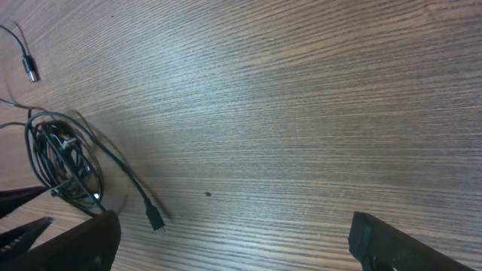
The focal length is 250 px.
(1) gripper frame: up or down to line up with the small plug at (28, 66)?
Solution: up
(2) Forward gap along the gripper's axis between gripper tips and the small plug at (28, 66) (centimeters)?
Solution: 24.8 cm
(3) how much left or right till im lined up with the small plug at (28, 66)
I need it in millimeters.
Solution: 273 mm left
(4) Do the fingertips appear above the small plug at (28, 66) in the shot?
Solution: no
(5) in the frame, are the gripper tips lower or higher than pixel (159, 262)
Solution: higher
